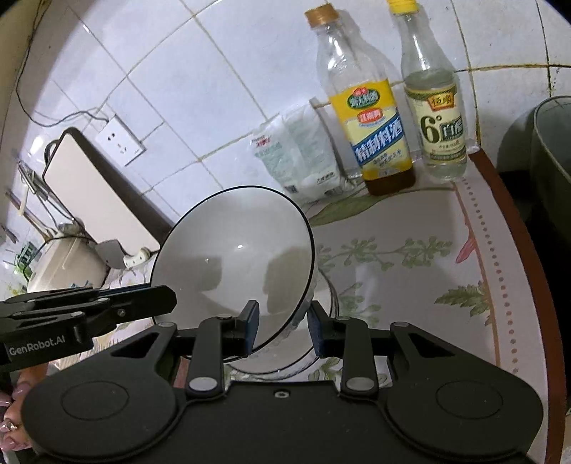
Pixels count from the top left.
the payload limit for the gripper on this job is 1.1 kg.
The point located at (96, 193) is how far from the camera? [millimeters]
491
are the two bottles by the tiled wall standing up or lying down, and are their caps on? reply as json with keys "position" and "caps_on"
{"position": "upright", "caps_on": true}
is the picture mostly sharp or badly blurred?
mostly sharp
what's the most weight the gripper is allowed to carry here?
the gripper can carry at most 1.1 kg.
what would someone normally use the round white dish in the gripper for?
serving or holding food
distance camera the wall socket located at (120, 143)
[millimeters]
410
